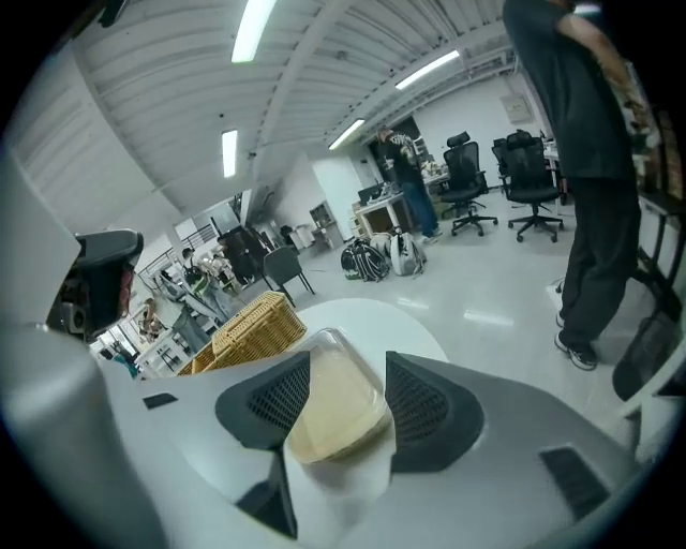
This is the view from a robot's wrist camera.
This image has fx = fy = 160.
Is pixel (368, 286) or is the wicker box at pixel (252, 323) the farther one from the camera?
That's pixel (368, 286).
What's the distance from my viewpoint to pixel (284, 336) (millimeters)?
316 mm.
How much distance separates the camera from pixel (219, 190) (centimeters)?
About 315.1 cm from the camera.
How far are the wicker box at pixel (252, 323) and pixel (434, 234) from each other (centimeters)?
Around 227.2 cm.
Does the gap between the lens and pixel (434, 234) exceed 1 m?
Yes
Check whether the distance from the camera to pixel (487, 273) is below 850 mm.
No
